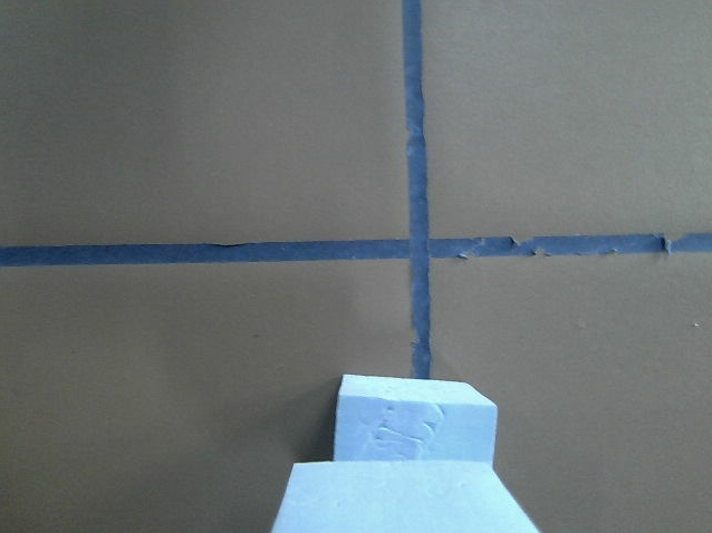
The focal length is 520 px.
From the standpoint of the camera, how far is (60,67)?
0.840 ft

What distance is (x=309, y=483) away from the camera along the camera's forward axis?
15.2 cm

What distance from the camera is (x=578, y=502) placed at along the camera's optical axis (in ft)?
0.810

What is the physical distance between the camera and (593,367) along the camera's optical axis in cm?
25.2

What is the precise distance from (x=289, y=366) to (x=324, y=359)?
0.017 m

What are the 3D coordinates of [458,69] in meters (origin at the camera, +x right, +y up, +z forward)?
(0.051, 0.099, 0.262)

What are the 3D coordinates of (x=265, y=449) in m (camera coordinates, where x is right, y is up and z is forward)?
(-0.043, -0.087, 0.245)

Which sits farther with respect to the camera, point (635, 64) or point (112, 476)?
point (635, 64)

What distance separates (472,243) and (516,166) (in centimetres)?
4.5

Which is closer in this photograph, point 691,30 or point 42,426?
point 42,426

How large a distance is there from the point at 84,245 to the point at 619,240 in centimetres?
26.1

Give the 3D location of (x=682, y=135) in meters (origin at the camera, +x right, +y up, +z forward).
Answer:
(0.166, 0.067, 0.263)

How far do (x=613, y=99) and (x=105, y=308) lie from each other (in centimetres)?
27.1

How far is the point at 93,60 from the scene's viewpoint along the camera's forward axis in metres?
0.256

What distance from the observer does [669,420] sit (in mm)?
251

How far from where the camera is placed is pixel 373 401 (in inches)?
8.15

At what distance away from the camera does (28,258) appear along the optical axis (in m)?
0.248

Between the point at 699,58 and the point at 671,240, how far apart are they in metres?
0.097

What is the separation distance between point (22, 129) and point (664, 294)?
1.069ft

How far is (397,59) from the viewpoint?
0.261m

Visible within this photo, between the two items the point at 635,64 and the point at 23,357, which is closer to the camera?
the point at 23,357
